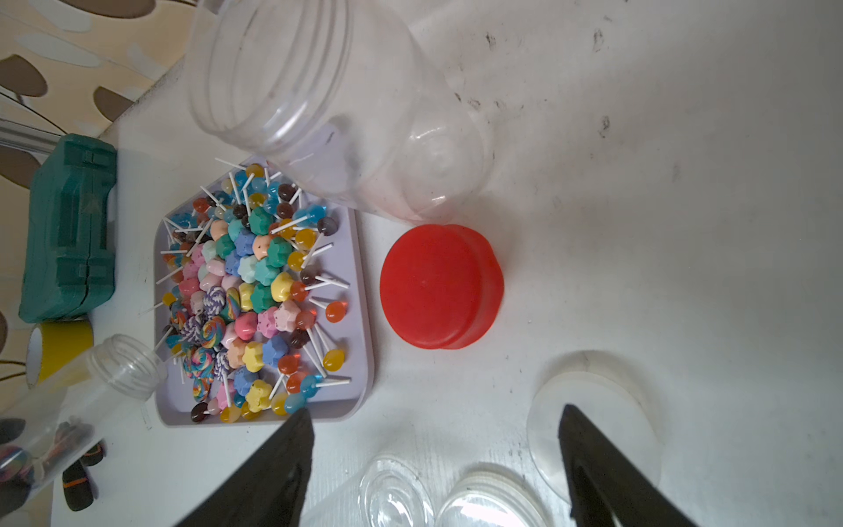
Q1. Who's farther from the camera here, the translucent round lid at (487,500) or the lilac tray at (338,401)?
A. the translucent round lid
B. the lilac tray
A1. B

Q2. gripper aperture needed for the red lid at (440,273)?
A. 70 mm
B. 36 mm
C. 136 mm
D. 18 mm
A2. A

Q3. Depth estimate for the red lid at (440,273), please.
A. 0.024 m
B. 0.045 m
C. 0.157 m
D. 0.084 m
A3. C

